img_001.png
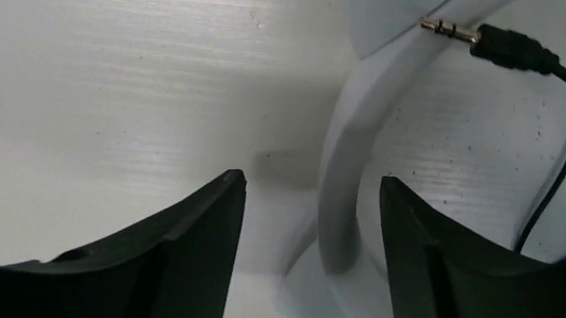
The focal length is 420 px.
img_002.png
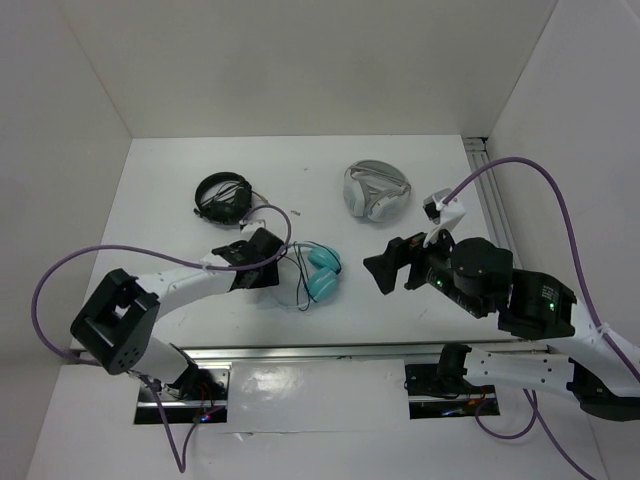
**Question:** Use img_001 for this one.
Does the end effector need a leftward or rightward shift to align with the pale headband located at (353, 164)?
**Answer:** right

